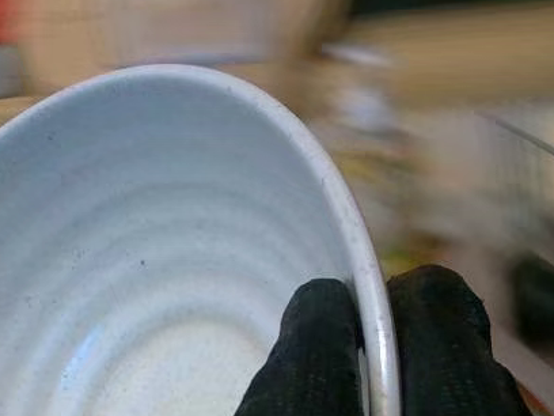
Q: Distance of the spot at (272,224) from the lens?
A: Around 125 millimetres.
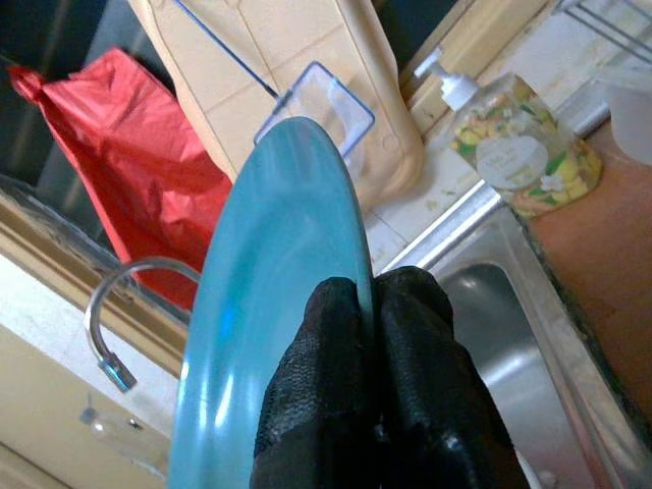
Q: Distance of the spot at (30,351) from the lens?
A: Around 936 millimetres.
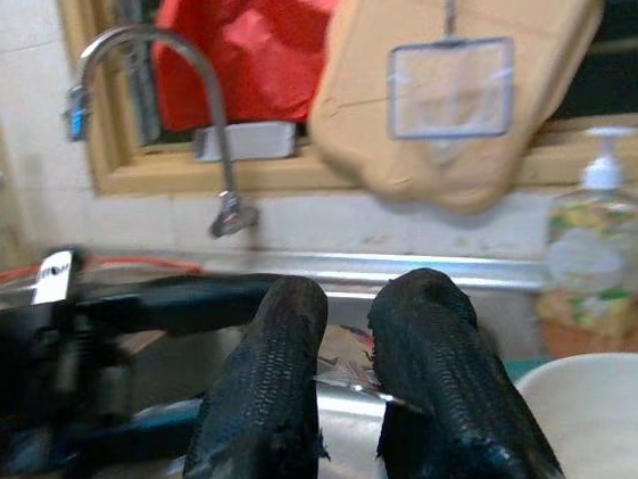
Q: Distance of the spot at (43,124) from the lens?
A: Around 790 millimetres.
